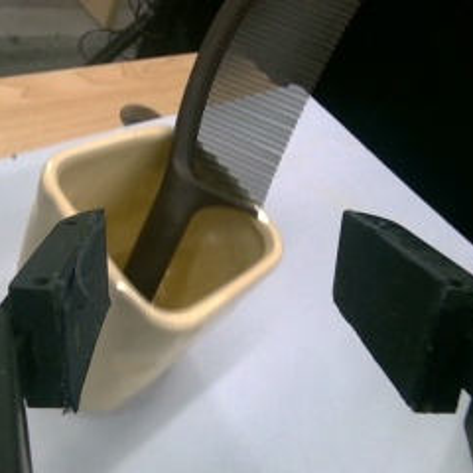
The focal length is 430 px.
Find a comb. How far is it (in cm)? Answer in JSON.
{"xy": [270, 40], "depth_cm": 16.6}
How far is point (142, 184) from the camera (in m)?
0.212
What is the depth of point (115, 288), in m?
0.138
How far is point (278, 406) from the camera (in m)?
0.263
